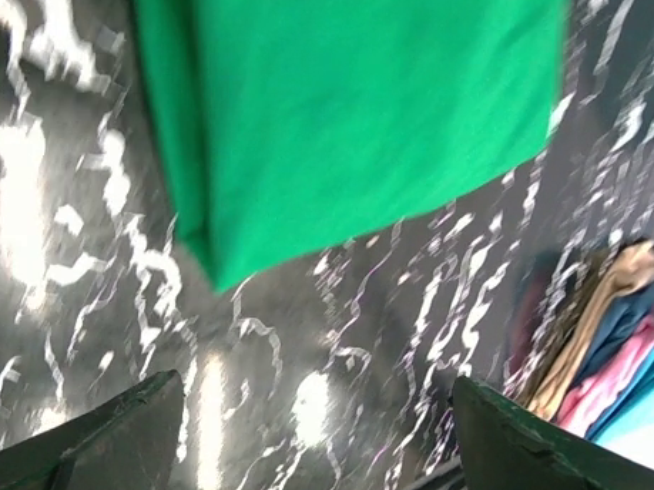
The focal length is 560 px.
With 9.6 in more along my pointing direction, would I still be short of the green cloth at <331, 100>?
No.
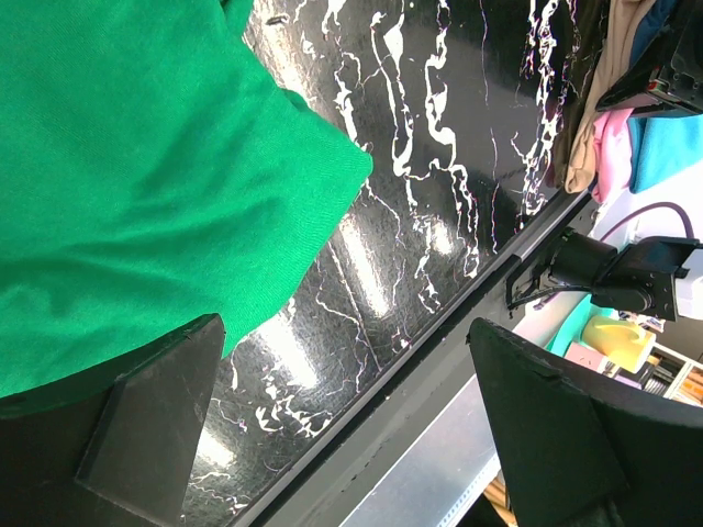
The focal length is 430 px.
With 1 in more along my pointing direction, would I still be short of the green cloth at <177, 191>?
Yes.
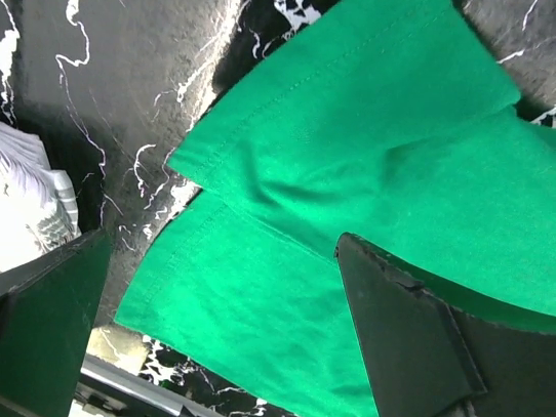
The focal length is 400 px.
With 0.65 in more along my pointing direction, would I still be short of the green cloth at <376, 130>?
Yes.
